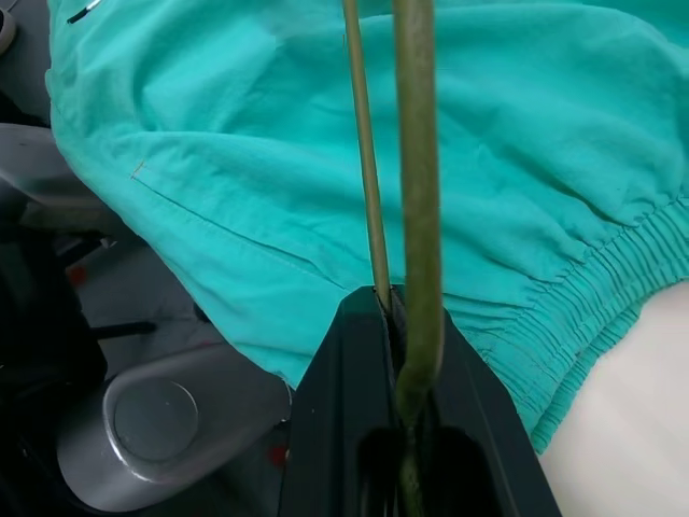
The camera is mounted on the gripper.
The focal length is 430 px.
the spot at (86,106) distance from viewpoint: 18.0 centimetres
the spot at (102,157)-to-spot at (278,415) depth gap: 19.1 centimetres
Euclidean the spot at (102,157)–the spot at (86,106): 2.4 centimetres
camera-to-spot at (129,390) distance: 27.5 centimetres
